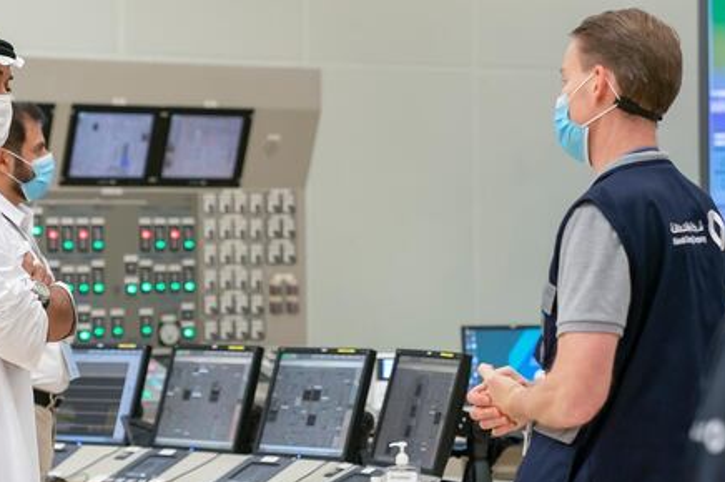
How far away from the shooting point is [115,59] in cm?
694

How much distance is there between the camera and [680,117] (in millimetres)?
8139

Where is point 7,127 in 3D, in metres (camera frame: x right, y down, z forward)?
(-0.70, -0.22, 2.90)

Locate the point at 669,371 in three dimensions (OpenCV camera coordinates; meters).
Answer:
(0.48, 0.21, 2.37)

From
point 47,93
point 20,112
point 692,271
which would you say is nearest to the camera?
point 692,271

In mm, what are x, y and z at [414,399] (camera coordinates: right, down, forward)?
(145, 440, 4114)

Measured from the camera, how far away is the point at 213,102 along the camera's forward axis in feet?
21.3

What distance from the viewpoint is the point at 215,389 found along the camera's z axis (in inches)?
187

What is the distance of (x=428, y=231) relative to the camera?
300 inches

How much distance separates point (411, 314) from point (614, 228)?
207 inches

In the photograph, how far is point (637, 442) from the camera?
2345mm

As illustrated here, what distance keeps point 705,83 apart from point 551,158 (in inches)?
38.6

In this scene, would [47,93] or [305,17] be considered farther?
[305,17]

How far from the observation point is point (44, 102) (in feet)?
20.2

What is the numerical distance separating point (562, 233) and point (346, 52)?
5.14m

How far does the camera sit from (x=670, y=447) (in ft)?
7.73

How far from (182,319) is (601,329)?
4414 millimetres

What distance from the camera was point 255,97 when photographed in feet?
21.5

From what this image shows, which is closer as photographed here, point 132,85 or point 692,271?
point 692,271

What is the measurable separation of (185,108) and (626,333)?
14.2 ft

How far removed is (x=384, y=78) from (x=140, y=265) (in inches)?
69.8

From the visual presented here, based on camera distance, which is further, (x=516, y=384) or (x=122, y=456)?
(x=122, y=456)

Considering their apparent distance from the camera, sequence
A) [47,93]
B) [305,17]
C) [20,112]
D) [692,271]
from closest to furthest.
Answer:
[692,271], [20,112], [47,93], [305,17]
